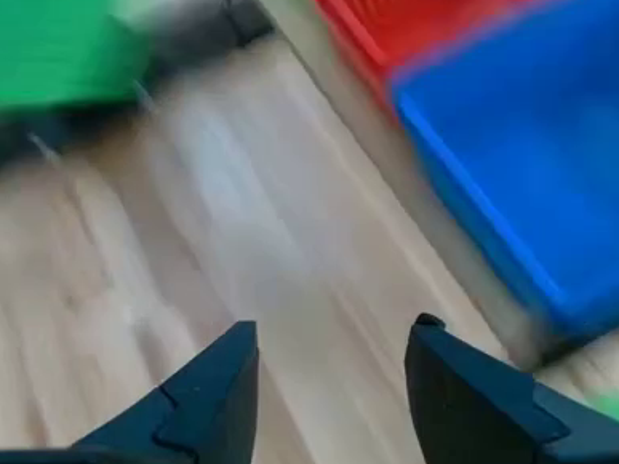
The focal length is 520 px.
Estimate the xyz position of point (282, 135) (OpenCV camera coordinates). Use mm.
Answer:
(-25, -89, 484)

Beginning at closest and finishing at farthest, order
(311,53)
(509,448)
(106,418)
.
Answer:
(509,448)
(311,53)
(106,418)

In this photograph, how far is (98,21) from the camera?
6.92 inches

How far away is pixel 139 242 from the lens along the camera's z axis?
1.489ft

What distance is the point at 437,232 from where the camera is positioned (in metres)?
0.261

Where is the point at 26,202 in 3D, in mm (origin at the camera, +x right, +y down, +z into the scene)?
(-275, -29, 493)

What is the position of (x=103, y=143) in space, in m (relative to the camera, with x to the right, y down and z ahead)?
(-0.205, -0.088, 0.511)

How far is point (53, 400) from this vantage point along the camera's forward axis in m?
0.399

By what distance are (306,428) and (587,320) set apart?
0.223 metres

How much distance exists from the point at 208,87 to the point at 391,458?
0.380 meters

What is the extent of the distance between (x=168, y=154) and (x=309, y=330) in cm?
22.2

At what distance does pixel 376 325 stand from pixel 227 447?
1.076 feet

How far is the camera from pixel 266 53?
53.2 cm

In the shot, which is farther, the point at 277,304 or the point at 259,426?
the point at 277,304

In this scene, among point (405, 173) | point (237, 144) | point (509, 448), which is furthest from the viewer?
point (237, 144)

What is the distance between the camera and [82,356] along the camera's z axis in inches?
16.24

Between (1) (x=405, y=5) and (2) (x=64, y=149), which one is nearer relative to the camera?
(1) (x=405, y=5)

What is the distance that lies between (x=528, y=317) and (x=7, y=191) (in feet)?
1.602

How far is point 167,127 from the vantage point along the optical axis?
508 millimetres

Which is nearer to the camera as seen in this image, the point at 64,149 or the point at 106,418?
the point at 106,418

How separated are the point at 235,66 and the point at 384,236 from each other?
243 mm

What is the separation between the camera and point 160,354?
1.325 ft

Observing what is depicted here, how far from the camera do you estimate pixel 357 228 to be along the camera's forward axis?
16.91 inches
